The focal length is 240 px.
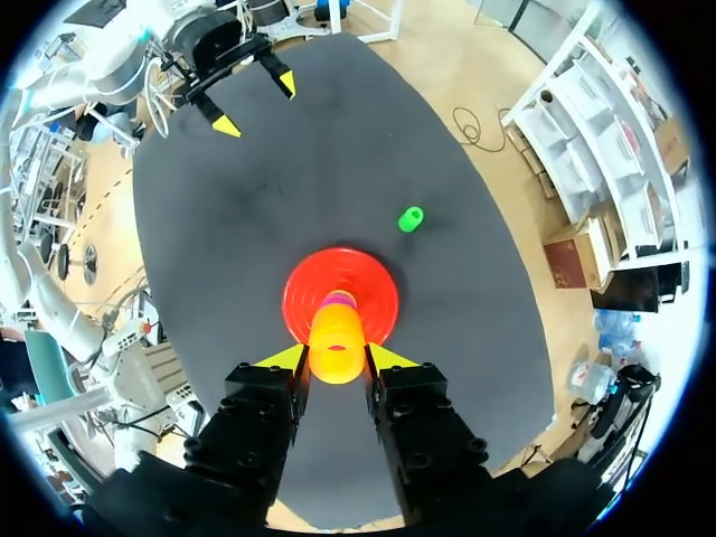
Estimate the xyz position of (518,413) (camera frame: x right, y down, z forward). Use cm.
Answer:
(36.5, 32.0, 31.7)

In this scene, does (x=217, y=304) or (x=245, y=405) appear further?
(x=217, y=304)

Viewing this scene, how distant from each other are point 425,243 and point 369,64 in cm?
41.3

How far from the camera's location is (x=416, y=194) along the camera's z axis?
0.36m

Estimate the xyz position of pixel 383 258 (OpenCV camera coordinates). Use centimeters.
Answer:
(5.8, -0.4, 35.8)

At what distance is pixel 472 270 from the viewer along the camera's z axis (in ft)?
1.14

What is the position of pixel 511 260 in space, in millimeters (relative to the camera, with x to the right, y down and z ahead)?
(295, -2, 344)

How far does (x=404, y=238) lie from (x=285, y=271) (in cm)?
19.1

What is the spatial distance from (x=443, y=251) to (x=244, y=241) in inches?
12.78

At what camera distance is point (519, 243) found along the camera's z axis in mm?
1089

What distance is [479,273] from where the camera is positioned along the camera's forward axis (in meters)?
0.35

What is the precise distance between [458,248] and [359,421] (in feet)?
1.10

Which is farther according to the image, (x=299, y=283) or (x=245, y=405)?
(x=299, y=283)

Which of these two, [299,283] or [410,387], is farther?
[299,283]

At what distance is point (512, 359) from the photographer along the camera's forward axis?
1.082ft

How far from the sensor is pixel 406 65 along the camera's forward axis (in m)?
1.20

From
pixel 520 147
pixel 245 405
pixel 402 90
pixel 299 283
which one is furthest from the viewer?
pixel 520 147

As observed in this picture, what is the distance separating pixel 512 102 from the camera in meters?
1.15

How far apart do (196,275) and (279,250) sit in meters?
0.17

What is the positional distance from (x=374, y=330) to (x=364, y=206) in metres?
0.19

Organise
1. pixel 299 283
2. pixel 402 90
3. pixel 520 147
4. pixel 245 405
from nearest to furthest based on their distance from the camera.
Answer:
1. pixel 245 405
2. pixel 299 283
3. pixel 402 90
4. pixel 520 147

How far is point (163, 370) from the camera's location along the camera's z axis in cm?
48.4

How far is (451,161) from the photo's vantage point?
362 millimetres
